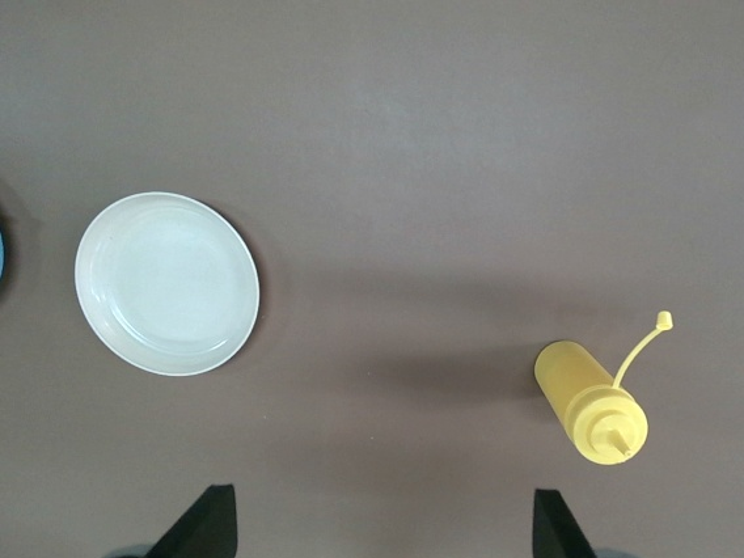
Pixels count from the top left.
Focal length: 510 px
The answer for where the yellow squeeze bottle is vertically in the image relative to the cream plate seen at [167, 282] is down.
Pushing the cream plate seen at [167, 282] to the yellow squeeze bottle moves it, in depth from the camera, closer
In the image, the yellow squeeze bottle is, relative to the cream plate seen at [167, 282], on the right.
